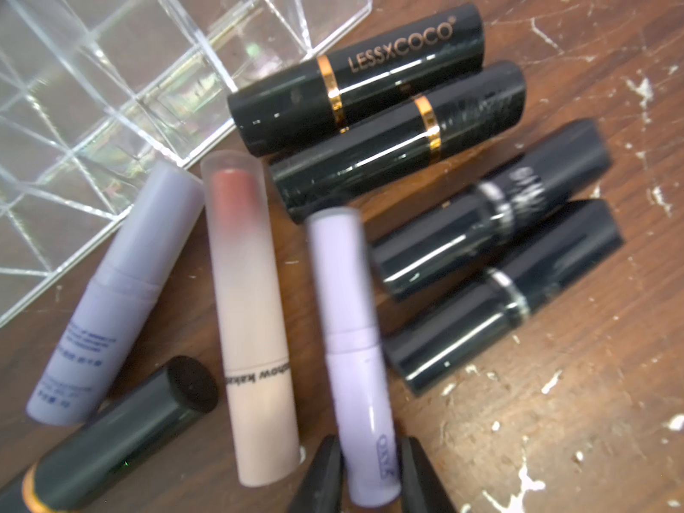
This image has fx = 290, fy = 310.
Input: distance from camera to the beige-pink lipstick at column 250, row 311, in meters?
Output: Approximately 0.089 m.
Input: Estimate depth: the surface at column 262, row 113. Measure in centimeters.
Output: It's roughly 9.4 cm from the lens.
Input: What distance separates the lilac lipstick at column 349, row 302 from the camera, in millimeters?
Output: That's 84 mm.
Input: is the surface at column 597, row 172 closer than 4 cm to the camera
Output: no
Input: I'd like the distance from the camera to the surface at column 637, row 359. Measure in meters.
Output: Roughly 0.089 m.
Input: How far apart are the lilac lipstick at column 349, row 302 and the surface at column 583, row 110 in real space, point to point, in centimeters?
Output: Around 10.8 cm, point to point.
